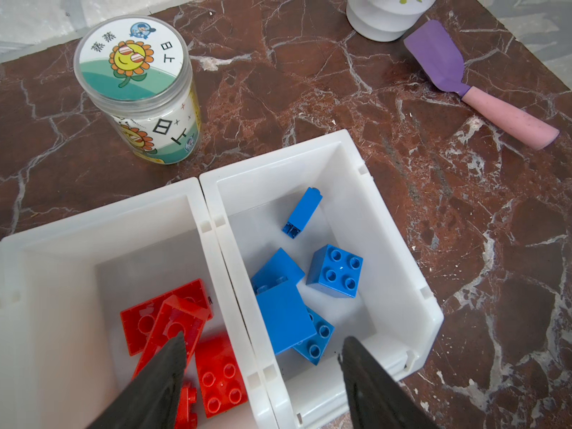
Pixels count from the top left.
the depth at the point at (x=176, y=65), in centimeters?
Approximately 17.7 centimeters.
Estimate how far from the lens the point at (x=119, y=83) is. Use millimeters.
Approximately 164 millimeters.
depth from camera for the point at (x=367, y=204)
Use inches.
Approximately 7.3 inches.
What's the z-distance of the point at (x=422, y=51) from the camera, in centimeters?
Approximately 32.8 centimeters.
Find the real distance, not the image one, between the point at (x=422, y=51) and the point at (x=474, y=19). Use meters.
Approximately 0.161 meters.
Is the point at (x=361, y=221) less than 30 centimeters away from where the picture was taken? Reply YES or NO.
YES.
